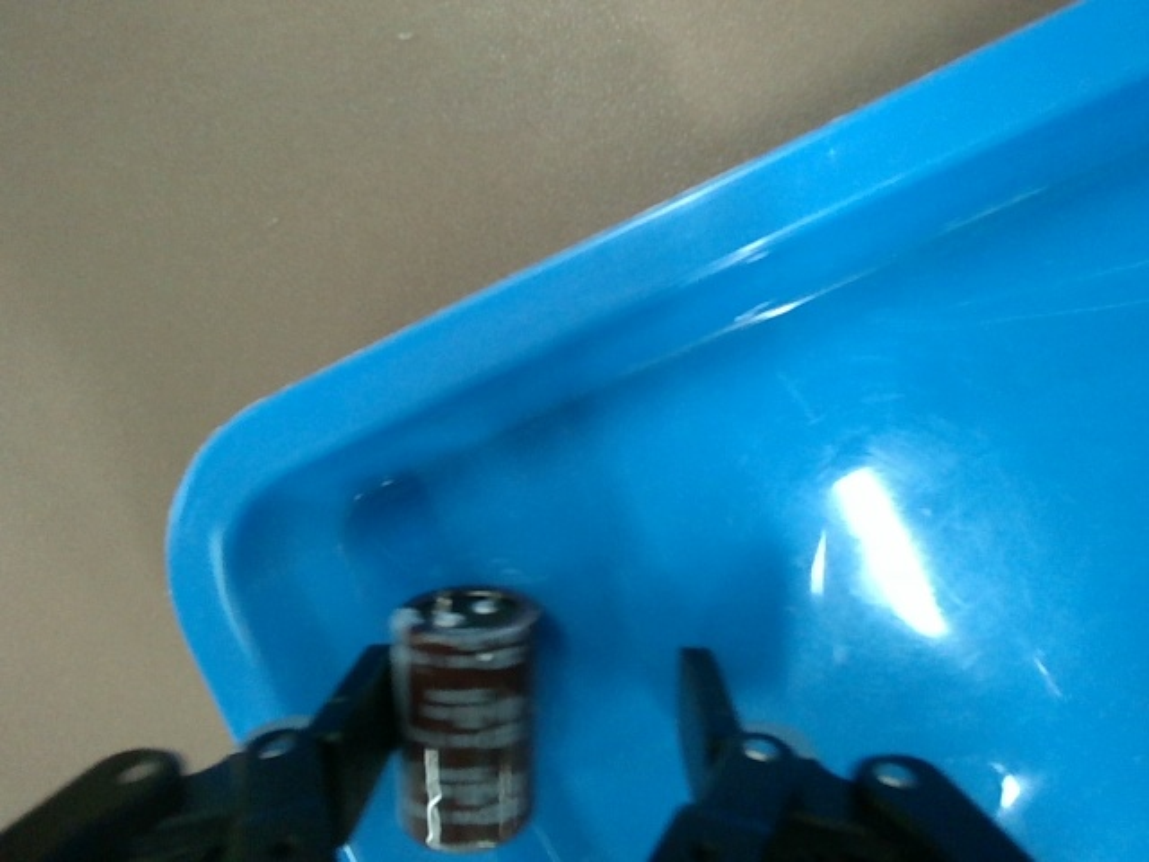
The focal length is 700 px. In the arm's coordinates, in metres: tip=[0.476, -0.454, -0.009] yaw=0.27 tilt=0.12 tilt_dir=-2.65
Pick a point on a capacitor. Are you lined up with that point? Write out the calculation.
Capacitor: pixel (464, 642)
Where the gripper would land: (536, 701)
Offset right in the image: about -0.008 m
Offset up in the image: about 0.028 m
Image right, in the arm's axes = (cos(yaw), sin(yaw)) = (cos(0.27), sin(0.27)) = (0.964, 0.267)
Image up, in the arm's axes = (-sin(yaw), cos(yaw)) = (-0.267, 0.964)
Move = offset right * image right + offset up * image up = -0.008 * (0.964, 0.267) + 0.028 * (-0.267, 0.964) = (-0.015, 0.025) m
New position = tip + move = (0.476, -0.454) + (-0.015, 0.025) = (0.461, -0.429) m
Distance to move = sqrt((-0.015)^2 + 0.025^2) = 0.029 m
Lined up (within 0.02 m)? 0.029 >= 0.02, so no
